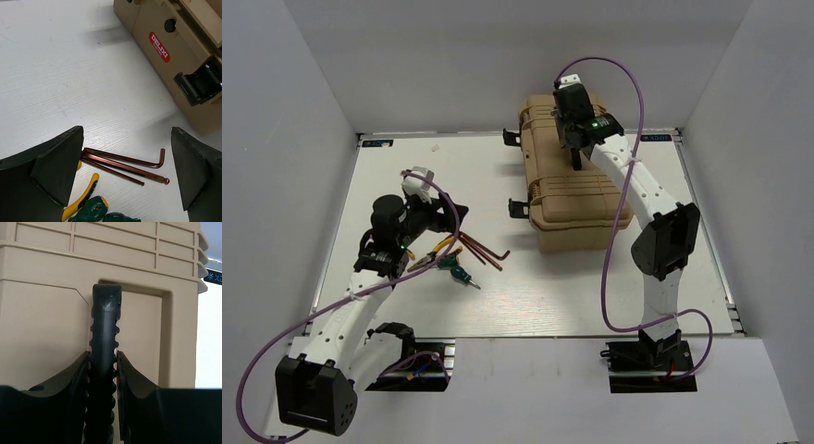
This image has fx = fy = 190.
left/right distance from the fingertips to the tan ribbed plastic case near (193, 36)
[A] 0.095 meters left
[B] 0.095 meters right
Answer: B
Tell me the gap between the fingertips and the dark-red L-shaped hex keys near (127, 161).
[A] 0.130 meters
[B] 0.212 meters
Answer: B
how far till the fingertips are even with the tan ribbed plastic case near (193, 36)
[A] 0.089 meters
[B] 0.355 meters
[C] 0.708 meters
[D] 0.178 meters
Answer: D
